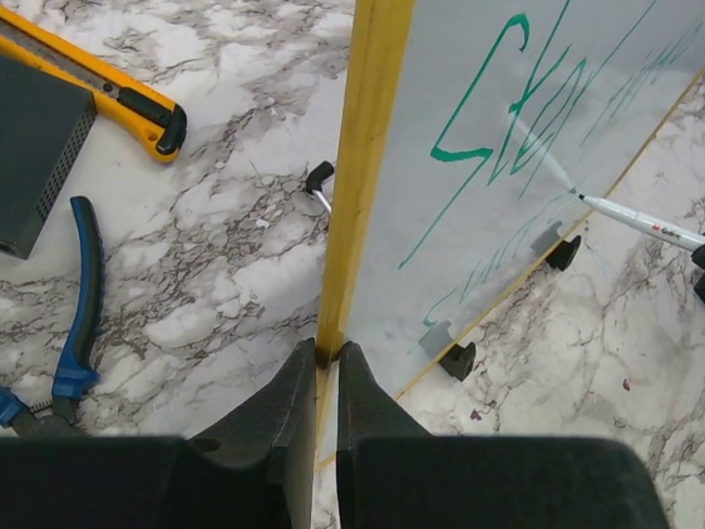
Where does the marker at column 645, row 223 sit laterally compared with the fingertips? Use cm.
About 17.0 cm right, I think.
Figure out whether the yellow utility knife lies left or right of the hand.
Left.
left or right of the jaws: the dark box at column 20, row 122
I'm going with left.
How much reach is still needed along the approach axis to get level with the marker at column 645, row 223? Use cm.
12.2 cm from the fingertips.
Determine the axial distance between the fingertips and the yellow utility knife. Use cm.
Approximately 18.6 cm.
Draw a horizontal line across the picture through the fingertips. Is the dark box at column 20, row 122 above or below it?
In the picture, the dark box at column 20, row 122 is above the fingertips.
